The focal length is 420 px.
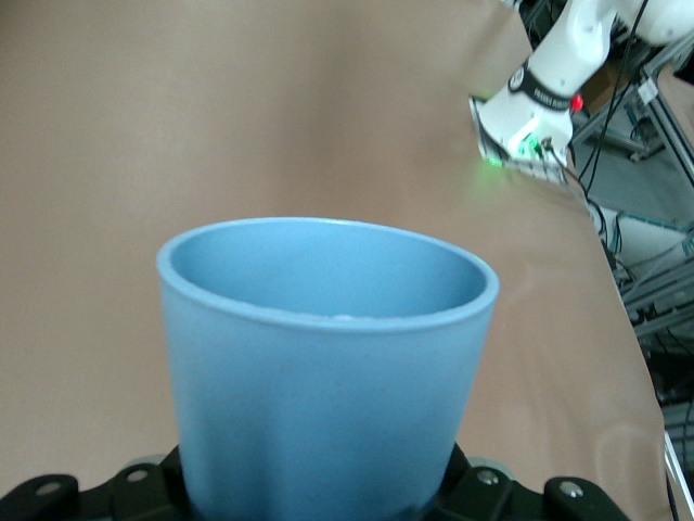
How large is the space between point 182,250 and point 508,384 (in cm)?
59.1

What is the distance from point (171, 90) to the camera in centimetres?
64.3

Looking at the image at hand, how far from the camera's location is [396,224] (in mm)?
677

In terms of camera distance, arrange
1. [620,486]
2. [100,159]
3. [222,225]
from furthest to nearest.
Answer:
[620,486] → [100,159] → [222,225]

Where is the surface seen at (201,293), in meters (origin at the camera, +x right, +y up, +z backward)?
(-0.027, -0.005, -0.075)

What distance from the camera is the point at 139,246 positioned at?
503mm

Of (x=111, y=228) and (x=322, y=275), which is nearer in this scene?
(x=322, y=275)

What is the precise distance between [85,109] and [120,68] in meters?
0.10

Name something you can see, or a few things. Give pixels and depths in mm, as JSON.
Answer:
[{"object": "cup", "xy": [325, 369], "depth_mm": 73}, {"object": "green light", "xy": [527, 141], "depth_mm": 888}]

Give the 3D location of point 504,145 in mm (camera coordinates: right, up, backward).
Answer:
(329, 254, -891)

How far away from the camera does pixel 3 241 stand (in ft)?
1.48

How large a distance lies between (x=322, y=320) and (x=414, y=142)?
30.68 inches

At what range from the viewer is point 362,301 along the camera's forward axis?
0.455 ft

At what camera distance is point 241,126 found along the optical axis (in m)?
0.66

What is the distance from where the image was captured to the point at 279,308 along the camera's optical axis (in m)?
0.14

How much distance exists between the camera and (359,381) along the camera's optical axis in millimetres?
75

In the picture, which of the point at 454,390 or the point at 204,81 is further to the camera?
the point at 204,81

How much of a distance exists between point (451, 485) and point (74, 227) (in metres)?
0.52
